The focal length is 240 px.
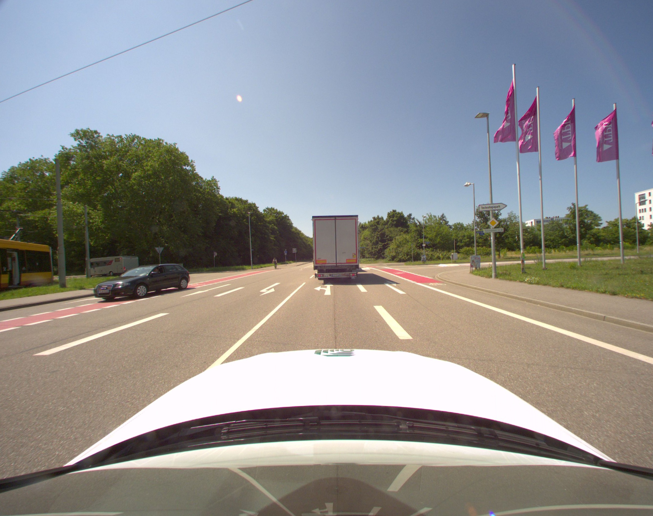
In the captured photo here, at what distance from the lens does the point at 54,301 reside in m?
11.2

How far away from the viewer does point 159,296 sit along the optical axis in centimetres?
1058

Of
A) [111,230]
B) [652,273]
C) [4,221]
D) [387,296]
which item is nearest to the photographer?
[387,296]

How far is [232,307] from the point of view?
7.66 metres

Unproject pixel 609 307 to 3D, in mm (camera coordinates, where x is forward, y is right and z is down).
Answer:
(6159, 7010, 1264)

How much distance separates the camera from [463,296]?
28.5 ft

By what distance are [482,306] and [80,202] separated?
51.1 m

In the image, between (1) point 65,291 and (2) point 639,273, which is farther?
(1) point 65,291

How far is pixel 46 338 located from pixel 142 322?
154cm

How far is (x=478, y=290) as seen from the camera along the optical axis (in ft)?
32.5

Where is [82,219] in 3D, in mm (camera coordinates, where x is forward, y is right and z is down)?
(32117, -32751, -4815)

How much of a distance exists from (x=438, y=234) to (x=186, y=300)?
143 feet

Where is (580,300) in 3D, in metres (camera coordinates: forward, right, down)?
(7.03, 7.17, 1.26)

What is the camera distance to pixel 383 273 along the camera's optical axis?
1996 cm

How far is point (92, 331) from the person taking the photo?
17.3 feet

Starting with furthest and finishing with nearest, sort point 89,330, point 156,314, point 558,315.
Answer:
point 156,314 > point 558,315 > point 89,330

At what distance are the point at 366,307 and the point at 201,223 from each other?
42892 mm

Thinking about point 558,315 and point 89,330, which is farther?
point 558,315

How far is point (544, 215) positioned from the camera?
16.4 m

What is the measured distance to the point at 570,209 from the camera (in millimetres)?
33691

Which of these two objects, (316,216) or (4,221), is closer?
(316,216)

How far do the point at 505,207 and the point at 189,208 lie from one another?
45.8 m

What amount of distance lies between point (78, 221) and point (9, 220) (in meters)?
25.5
